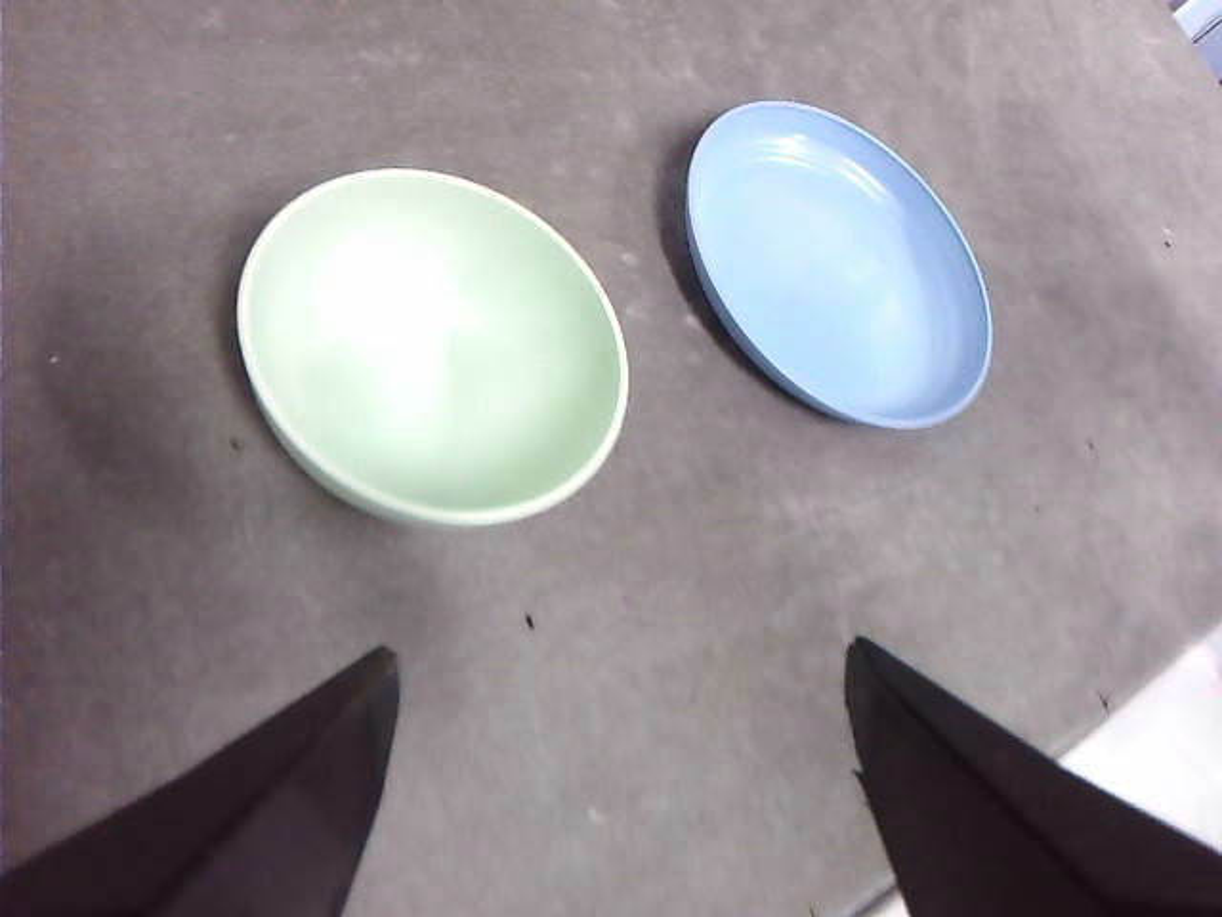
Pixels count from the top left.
> What would you say the width of the green bowl is? (in centimeters) Format: JSON
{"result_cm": 13.8}
